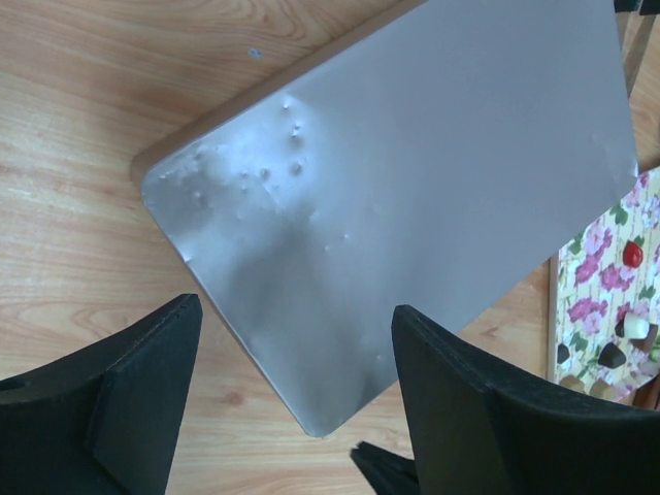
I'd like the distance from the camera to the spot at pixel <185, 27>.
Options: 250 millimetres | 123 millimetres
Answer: 250 millimetres
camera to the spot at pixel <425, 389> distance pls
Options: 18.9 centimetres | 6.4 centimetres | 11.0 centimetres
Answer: 11.0 centimetres
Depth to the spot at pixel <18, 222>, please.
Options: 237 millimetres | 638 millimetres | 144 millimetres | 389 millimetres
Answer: 237 millimetres
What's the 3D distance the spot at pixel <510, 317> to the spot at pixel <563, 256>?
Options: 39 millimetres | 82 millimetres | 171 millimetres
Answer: 82 millimetres
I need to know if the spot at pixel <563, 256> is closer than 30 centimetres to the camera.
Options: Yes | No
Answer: No
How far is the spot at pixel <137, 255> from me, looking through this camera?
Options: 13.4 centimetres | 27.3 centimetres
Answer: 27.3 centimetres
